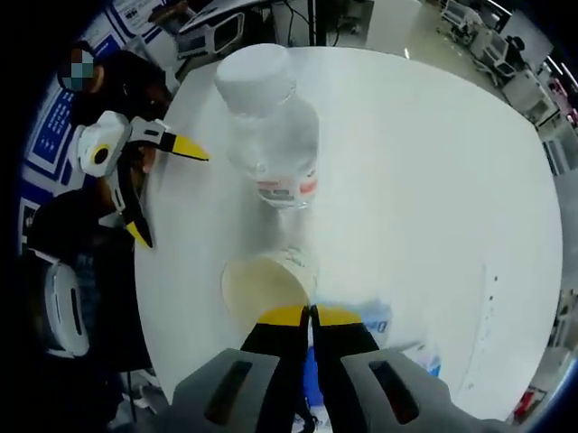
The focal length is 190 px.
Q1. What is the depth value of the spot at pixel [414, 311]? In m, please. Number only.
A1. 0.19

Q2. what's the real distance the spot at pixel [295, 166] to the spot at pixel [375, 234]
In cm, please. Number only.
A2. 15

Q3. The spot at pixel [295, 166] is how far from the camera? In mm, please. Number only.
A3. 103

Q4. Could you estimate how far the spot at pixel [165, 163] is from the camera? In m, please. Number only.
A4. 0.24

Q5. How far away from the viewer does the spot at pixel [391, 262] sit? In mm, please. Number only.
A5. 205

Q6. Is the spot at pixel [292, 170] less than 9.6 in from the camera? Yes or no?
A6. Yes.

